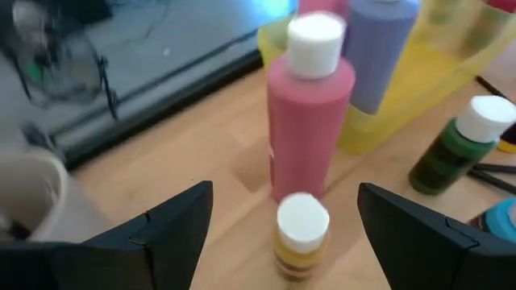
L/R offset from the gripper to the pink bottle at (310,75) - Right: 1.6 centimeters.
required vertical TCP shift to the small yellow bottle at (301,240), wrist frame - Down: 3.2 centimeters.
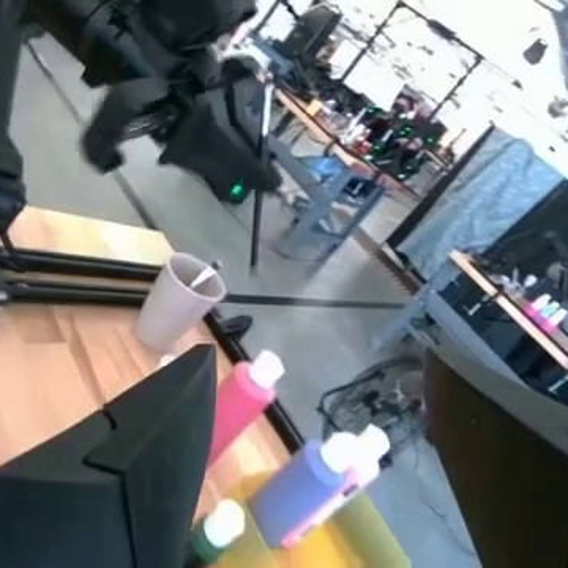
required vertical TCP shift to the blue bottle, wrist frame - Down: 27.4 centimeters.
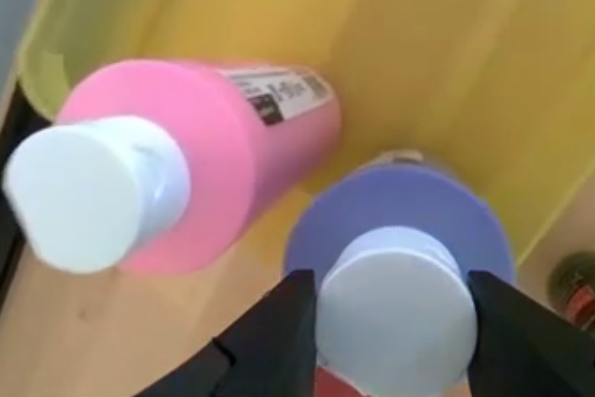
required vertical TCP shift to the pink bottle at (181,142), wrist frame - Up: 2.5 centimeters.
